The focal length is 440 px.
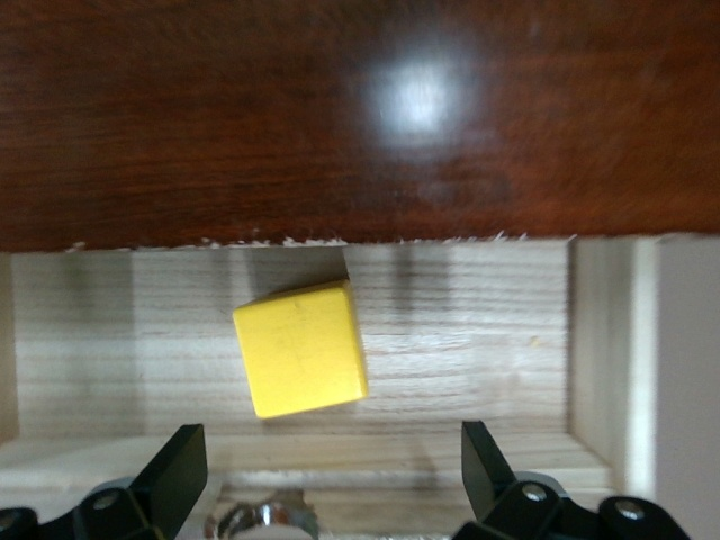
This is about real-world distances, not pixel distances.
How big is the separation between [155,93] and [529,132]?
124 mm

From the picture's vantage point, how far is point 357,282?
23.0 centimetres

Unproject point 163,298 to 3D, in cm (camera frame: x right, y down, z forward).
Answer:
(-10.7, 1.4, 23.2)

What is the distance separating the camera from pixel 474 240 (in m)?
0.14

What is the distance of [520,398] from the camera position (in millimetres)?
230

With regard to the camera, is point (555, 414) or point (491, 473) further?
point (555, 414)

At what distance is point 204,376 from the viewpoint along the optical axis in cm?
23.3

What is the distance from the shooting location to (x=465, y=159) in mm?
142

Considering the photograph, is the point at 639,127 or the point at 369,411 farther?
the point at 369,411

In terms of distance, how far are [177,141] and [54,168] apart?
0.04 meters

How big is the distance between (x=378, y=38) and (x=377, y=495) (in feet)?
0.60

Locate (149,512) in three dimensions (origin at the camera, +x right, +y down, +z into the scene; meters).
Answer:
(-0.055, 0.062, 0.111)

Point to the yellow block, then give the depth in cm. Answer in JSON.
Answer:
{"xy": [302, 350], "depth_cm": 18.1}

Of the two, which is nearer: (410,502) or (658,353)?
(410,502)

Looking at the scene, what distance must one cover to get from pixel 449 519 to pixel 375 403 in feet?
0.22

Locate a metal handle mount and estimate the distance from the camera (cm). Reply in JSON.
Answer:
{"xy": [257, 520], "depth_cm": 18.3}

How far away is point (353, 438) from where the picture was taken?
0.23 meters

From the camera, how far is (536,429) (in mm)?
230

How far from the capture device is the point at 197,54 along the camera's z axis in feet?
0.47
